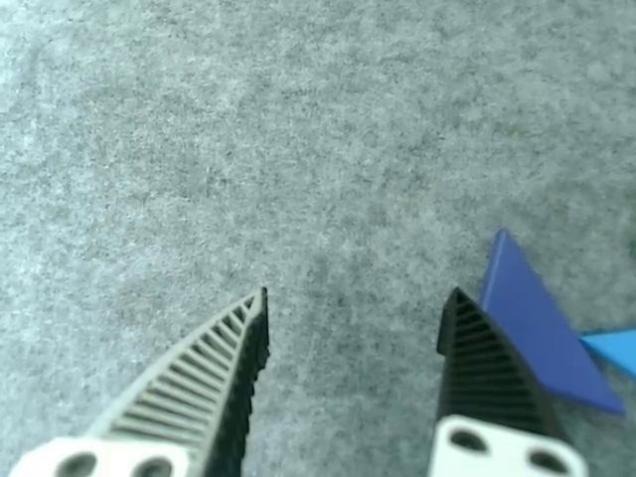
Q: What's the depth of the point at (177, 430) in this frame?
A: Approx. 83 mm
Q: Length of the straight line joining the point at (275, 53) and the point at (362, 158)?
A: Approx. 58 mm
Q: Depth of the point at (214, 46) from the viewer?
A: Approx. 183 mm
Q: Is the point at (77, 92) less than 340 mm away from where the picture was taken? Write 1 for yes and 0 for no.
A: 1
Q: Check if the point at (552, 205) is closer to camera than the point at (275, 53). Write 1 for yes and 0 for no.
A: 1
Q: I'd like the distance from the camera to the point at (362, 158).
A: Approx. 161 mm
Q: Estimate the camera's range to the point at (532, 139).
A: Approx. 157 mm
